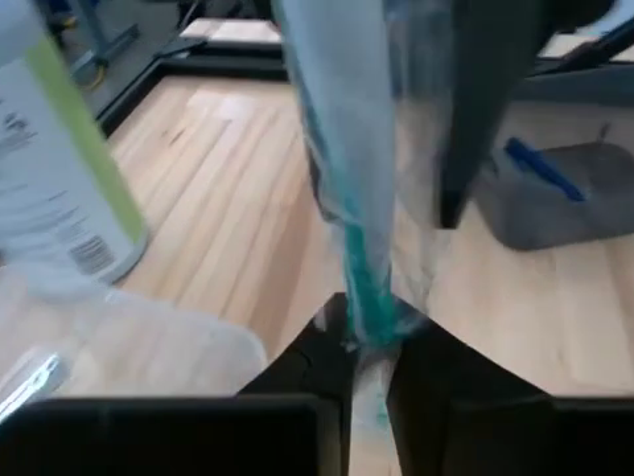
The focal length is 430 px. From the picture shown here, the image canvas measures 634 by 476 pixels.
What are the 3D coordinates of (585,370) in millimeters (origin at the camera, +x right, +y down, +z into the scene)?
(181, 90, 281)

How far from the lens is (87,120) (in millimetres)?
272

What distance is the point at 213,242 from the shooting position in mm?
382

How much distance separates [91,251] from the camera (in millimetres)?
317

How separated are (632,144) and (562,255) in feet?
0.587

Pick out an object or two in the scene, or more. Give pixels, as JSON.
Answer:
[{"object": "teal stretch", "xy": [366, 315]}]

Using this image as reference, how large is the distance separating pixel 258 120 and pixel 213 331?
0.915 ft

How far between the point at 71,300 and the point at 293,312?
0.182 metres

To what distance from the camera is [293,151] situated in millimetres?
464

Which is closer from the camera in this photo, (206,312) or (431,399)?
(431,399)

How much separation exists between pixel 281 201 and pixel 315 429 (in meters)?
0.379

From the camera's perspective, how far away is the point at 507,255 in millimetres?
350

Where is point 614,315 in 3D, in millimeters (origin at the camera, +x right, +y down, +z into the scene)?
(220, 57, 307)

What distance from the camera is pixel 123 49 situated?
2.706 m

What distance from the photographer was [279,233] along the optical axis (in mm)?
384

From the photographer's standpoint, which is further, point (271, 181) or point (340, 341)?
point (271, 181)

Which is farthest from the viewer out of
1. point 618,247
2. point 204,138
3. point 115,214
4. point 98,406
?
point 204,138

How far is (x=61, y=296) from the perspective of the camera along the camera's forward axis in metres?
0.352
